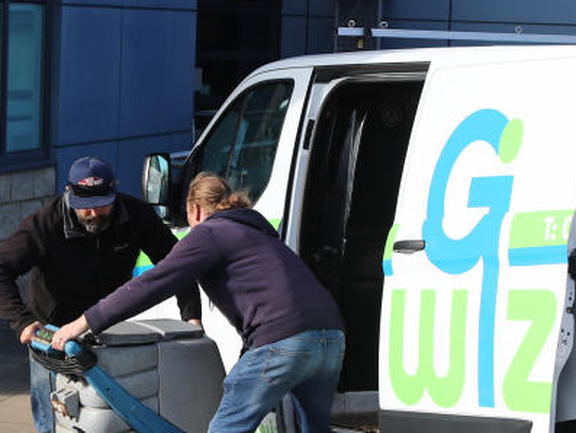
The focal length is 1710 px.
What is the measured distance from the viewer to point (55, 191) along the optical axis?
47.1ft

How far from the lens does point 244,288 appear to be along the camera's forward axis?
6842 millimetres

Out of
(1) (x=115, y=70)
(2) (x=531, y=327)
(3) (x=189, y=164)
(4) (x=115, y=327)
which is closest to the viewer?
(2) (x=531, y=327)

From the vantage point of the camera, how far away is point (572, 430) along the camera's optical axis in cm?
590

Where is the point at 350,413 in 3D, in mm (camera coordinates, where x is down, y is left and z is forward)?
(925, -294, 8075)

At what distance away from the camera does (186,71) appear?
17174mm

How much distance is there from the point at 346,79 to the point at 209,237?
3.61 feet

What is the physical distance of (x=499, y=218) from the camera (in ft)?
20.2

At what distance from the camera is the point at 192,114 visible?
17.3 m

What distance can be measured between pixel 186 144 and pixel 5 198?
4.16 metres

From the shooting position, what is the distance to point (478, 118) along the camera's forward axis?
251 inches

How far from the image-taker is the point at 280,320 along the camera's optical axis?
6.75m

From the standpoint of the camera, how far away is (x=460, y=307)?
626 cm

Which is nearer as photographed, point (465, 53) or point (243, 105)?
point (465, 53)

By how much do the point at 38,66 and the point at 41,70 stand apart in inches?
2.8

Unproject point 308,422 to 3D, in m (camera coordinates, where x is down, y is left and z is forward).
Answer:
(0.83, -0.08, 6.94)

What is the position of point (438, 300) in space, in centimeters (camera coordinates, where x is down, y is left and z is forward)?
(31, -56, 637)

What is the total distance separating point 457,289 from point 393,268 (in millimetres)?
383

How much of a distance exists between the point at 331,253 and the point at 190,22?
959cm

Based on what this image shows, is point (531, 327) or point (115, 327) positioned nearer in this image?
point (531, 327)

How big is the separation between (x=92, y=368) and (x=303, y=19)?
1552cm

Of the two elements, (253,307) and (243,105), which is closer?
(253,307)

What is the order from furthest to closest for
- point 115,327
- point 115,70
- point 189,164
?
point 115,70, point 189,164, point 115,327
